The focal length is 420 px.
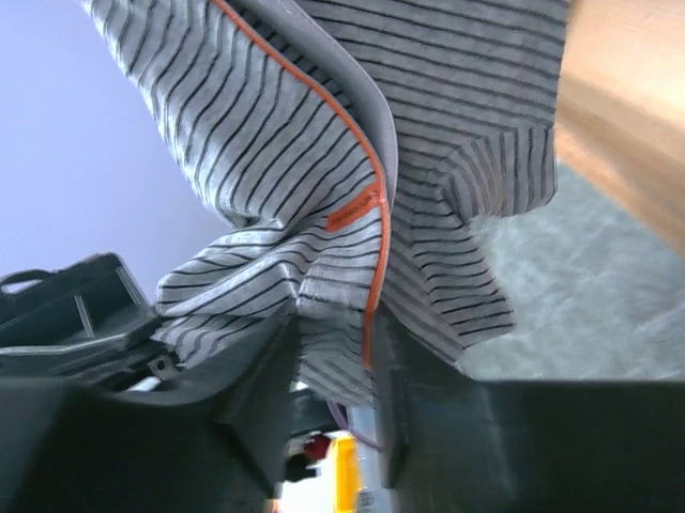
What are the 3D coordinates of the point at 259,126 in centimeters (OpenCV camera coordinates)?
(-3.1, -4.3, 14.1)

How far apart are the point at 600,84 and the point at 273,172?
25.7 centimetres

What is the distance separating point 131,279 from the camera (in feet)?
0.67

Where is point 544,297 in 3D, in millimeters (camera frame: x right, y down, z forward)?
(158, 35, 342)

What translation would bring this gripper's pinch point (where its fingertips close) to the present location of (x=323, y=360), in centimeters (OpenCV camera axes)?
(-0.4, 2.0, 0.1)

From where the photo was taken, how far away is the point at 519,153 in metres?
0.15

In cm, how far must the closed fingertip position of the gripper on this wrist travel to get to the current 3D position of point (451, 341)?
4.9

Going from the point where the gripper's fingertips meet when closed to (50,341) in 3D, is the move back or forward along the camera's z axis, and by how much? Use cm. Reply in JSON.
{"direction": "forward", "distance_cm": 4.7}

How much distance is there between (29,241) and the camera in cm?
74.9

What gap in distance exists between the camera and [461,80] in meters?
0.14

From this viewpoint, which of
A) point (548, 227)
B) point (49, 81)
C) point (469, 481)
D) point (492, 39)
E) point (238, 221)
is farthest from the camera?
point (49, 81)

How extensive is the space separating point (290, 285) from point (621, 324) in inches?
9.10

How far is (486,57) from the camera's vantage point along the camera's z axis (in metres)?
0.14

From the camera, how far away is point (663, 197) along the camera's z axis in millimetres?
187

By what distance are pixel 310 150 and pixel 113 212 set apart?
0.74m

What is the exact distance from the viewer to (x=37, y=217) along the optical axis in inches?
28.89

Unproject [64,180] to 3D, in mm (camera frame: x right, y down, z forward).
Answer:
(-491, -128, 715)

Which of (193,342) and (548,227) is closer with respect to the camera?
(193,342)

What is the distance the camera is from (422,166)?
0.15m

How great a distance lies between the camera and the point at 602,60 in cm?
28.4

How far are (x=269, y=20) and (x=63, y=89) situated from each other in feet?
2.30

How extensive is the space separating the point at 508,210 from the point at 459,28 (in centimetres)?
6.7

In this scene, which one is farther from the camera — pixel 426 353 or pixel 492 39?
pixel 492 39

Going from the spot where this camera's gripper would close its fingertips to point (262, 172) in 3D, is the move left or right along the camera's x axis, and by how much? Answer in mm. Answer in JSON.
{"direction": "left", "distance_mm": 25}

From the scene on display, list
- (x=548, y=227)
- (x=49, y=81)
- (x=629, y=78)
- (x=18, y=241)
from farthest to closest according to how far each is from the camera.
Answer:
(x=18, y=241)
(x=49, y=81)
(x=548, y=227)
(x=629, y=78)

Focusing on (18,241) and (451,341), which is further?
(18,241)

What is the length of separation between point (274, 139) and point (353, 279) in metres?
0.05
